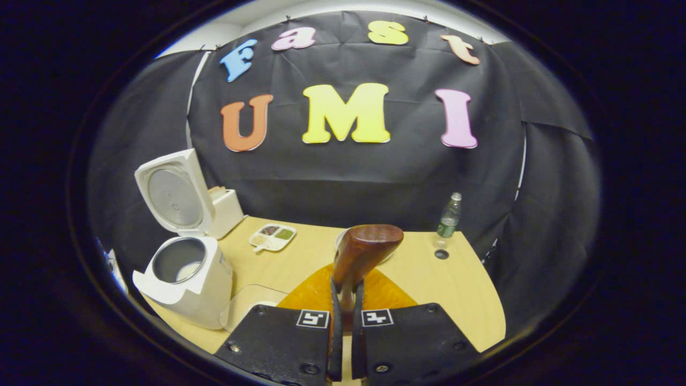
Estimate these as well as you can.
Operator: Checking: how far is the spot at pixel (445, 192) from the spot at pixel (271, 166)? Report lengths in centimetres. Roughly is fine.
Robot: Approximately 79 cm.
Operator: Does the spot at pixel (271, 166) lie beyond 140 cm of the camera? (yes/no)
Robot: No.
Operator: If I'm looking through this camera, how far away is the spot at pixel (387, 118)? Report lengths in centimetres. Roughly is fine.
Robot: Approximately 62 cm.
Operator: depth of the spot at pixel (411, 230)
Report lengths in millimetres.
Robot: Approximately 751 mm.
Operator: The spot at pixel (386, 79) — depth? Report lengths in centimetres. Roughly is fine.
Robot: Approximately 57 cm.
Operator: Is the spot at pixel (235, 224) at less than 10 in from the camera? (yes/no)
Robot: No.
